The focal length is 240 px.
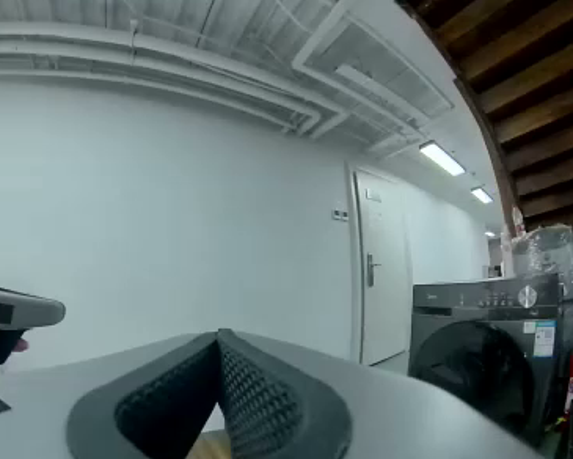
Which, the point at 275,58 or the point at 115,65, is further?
the point at 275,58

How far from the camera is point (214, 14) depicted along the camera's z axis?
119.3 cm

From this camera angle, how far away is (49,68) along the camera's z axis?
2.953ft

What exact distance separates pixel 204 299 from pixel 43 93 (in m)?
1.91

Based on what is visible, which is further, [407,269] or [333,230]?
[407,269]

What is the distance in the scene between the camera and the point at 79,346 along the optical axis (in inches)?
37.07

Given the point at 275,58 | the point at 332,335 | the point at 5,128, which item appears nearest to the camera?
the point at 5,128

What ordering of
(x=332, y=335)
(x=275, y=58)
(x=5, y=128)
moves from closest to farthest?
(x=5, y=128), (x=275, y=58), (x=332, y=335)

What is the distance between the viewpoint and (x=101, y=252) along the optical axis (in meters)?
1.11

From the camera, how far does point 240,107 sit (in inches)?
67.10

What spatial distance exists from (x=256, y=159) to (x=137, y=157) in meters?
0.93

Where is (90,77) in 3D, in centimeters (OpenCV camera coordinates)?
(-127.9, -106.4, 106.6)

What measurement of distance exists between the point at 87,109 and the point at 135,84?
43.9cm

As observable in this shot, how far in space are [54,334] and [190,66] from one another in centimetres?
194.1

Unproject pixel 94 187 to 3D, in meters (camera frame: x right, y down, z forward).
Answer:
(-1.161, -0.254, 1.128)

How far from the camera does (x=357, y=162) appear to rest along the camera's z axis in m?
2.64

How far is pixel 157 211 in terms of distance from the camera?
135.1 centimetres

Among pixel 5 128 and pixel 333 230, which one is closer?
pixel 5 128

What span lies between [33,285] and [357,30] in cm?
271.2

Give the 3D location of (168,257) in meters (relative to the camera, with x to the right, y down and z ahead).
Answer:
(-0.726, 0.182, 1.350)

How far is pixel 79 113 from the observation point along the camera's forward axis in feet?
3.60

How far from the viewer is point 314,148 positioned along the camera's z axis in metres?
2.29

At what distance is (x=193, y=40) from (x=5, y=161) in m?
1.58
